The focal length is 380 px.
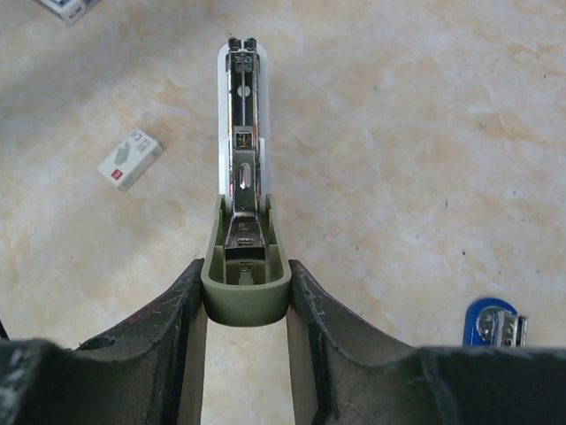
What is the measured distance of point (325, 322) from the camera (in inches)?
3.28

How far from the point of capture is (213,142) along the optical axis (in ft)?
1.187

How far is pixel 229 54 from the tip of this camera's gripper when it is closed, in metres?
0.123

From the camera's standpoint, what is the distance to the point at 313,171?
0.346 m

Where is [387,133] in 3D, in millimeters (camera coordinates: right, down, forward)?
(95, -72, 355)

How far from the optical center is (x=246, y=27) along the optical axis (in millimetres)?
409

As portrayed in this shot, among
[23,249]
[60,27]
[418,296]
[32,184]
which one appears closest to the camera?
[418,296]

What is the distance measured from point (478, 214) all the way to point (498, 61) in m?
0.161

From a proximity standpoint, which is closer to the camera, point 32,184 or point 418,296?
point 418,296

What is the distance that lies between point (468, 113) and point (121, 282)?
34.4cm

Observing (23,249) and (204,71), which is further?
(204,71)

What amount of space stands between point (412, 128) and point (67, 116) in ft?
1.126

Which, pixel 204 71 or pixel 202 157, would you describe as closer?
pixel 202 157

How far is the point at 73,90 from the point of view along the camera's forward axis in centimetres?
39.4

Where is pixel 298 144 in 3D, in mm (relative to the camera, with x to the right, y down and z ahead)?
(14, -62, 356)

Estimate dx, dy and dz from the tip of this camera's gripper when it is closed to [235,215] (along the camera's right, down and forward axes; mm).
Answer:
(-9, -20, 25)

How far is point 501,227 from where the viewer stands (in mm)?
319

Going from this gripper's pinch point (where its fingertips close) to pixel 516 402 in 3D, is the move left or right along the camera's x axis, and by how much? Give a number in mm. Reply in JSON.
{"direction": "right", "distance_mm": 33}

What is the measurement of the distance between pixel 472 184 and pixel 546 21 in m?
0.199

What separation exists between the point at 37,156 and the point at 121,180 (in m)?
0.109

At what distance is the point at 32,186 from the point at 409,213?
1.155 feet

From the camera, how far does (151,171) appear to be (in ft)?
1.166

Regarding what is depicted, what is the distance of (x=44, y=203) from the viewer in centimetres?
34.9

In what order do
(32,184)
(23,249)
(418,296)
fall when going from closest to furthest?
(418,296) → (23,249) → (32,184)

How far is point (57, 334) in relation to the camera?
12.06 inches

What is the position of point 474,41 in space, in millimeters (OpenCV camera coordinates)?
(188, -168, 386)

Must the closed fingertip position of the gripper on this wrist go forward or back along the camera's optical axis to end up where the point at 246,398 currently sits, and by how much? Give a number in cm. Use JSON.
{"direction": "back", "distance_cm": 5.4}
